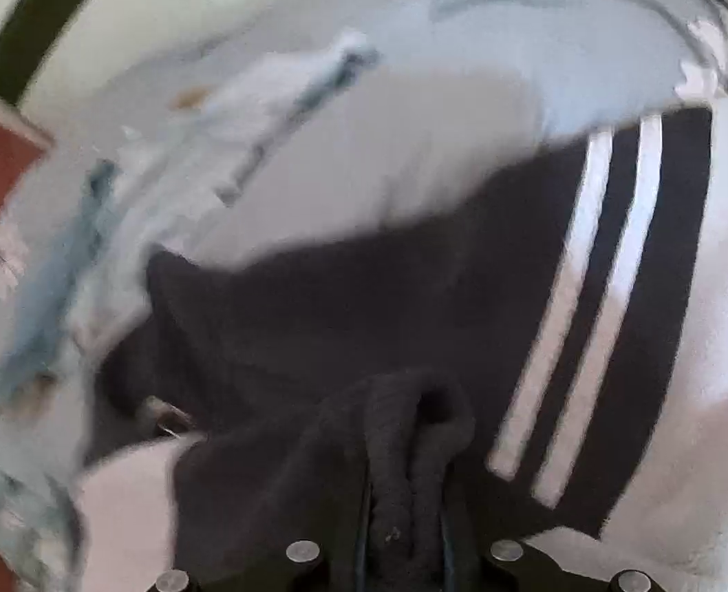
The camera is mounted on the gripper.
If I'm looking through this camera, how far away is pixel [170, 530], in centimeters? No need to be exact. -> 16 cm.
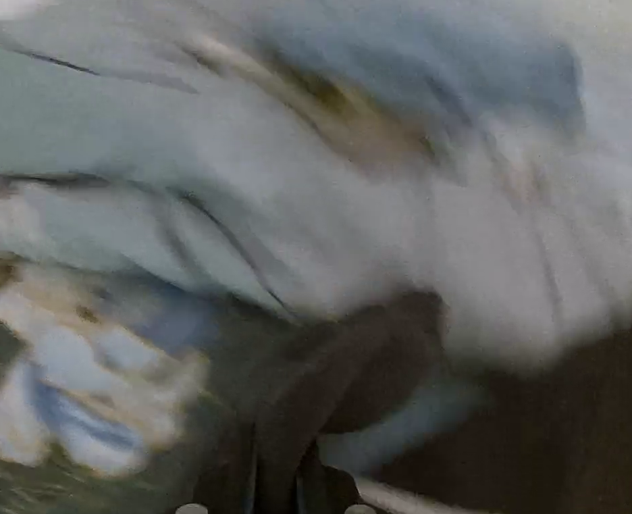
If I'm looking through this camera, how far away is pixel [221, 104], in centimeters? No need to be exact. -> 24 cm.
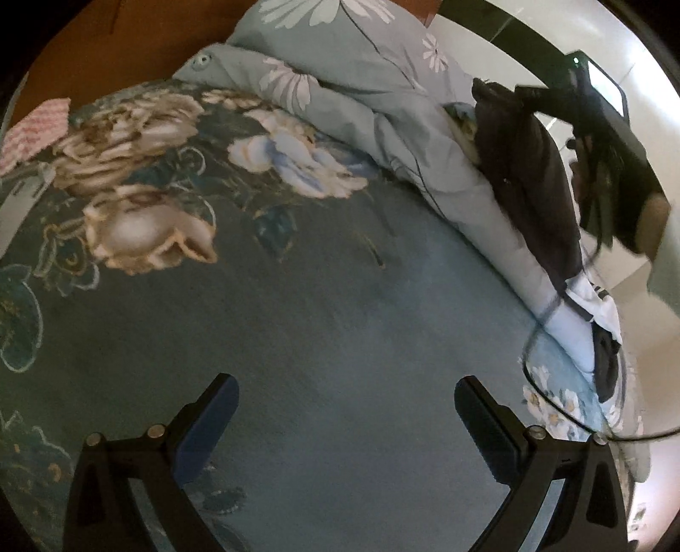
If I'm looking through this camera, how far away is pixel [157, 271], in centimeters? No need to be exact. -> 14 cm.
